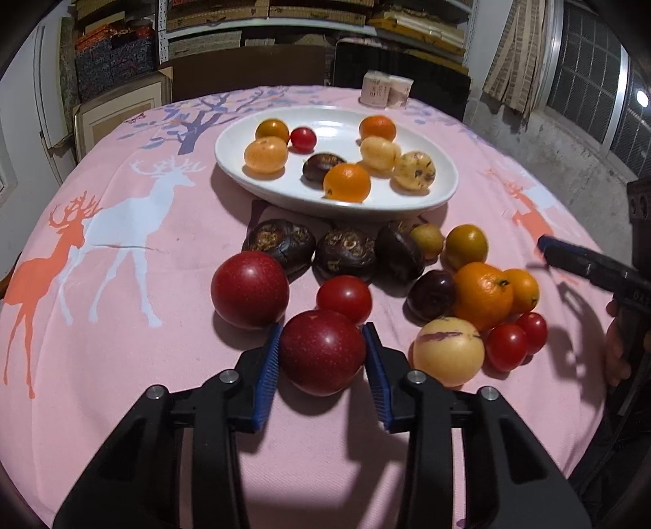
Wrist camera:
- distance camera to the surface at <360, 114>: 31.9 cm
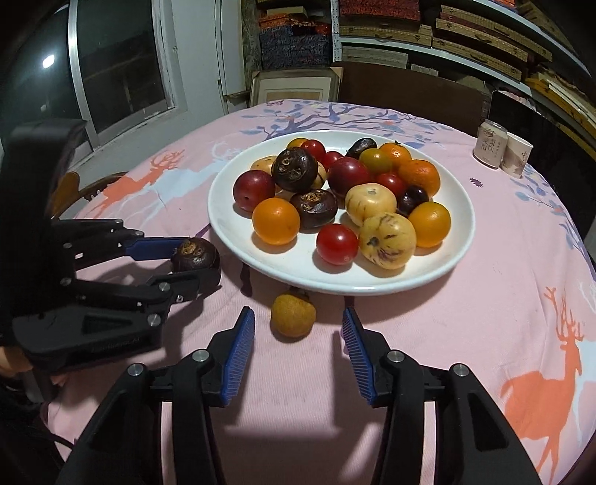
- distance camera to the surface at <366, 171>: 19.8 cm
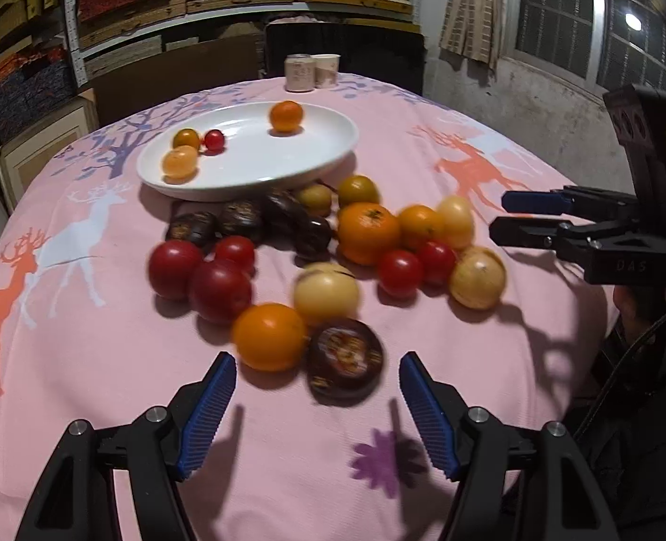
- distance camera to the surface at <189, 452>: 5.9 cm
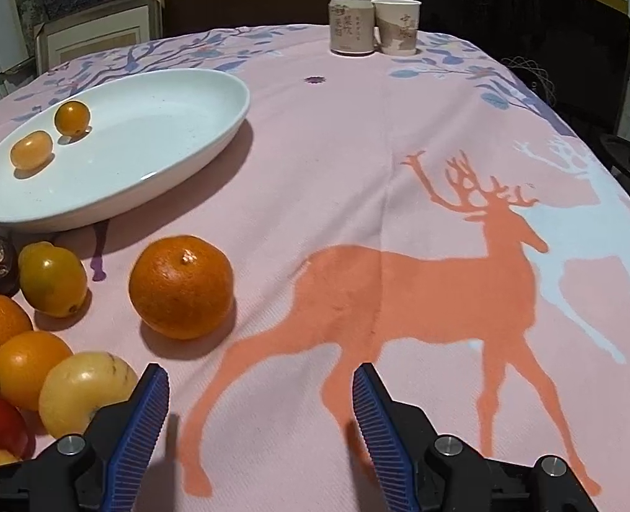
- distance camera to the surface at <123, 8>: 113.6 cm
